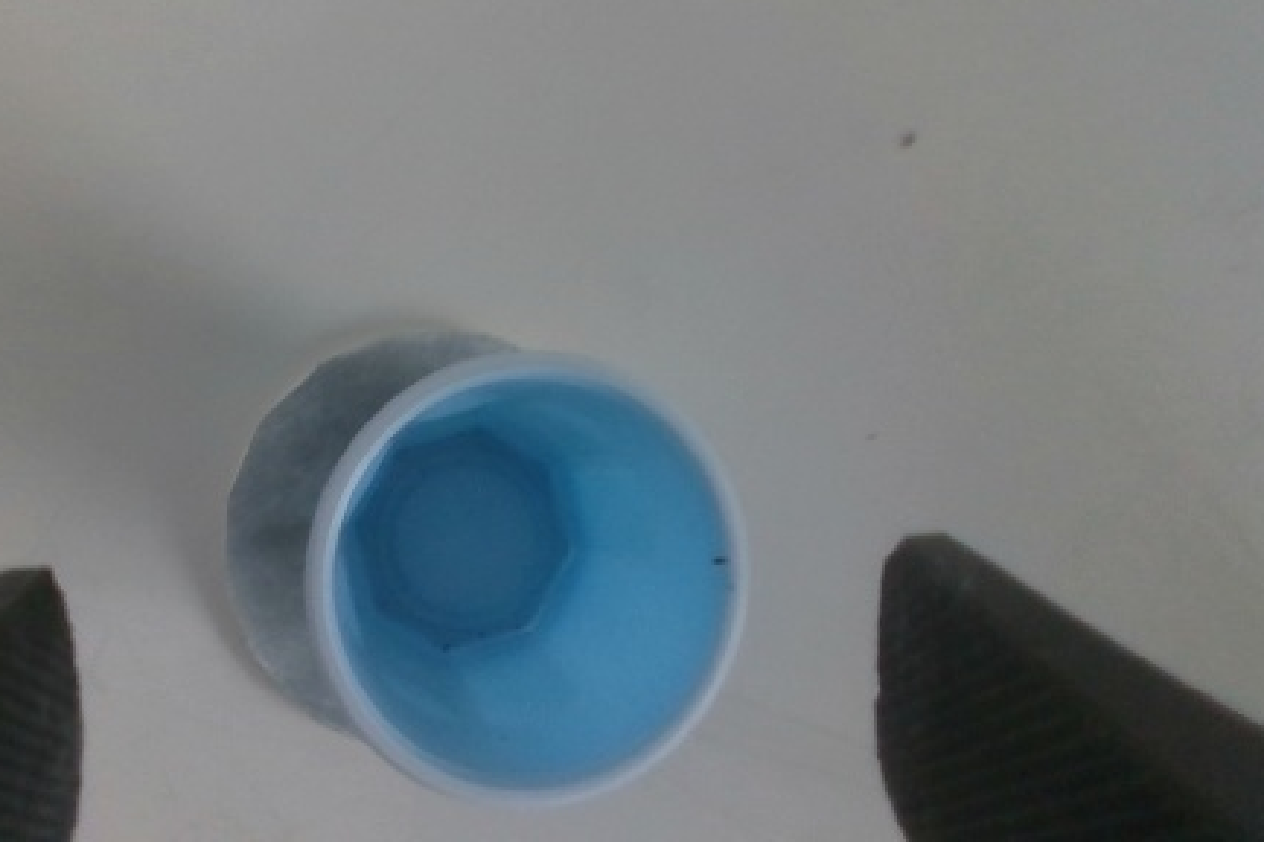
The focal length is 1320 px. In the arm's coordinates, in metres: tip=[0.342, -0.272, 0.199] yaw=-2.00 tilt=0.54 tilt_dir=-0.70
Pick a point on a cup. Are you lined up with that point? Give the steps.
Cup: at (487, 531)
Spot straight below the gripper: (362, 564)
Error right in the picture ≈ 0.027 m
Error up in the picture ≈ 0.006 m
Picture right, in the arm's axes = (cos(yaw), sin(yaw)) = (cos(-2.00), sin(-2.00)) = (-0.416, -0.909)
Picture up, in the arm's axes = (-sin(yaw), cos(yaw)) = (0.909, -0.416)
Move = error right · picture right + error up · picture up = 0.027 · (-0.416, -0.909) + 0.006 · (0.909, -0.416) = (-0.006, -0.027) m
Target = tip + move = (0.342, -0.272) + (-0.006, -0.027) = (0.336, -0.299) m
Distance to move = √((-0.006)² + (-0.027)²) = 0.028 m
Lined up (within 0.02 m)? 0.028 ≥ 0.02, so no
